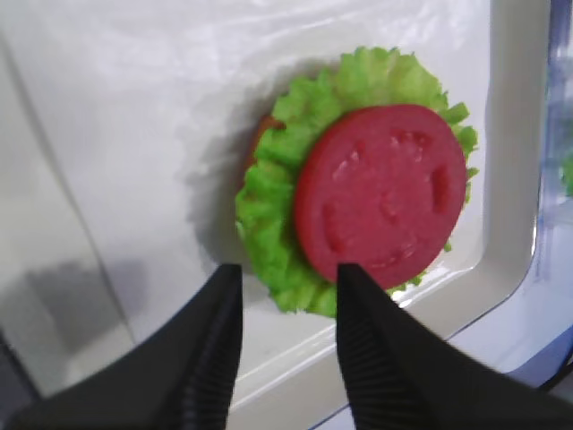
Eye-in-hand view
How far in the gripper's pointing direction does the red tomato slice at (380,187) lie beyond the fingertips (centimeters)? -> roughly 6.0 centimeters
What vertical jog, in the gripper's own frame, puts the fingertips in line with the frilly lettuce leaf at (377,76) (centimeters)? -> up: 5.1 centimeters
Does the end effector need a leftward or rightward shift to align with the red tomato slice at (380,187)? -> right
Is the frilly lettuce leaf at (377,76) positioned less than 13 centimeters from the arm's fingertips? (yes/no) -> yes
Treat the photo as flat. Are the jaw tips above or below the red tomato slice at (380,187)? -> below
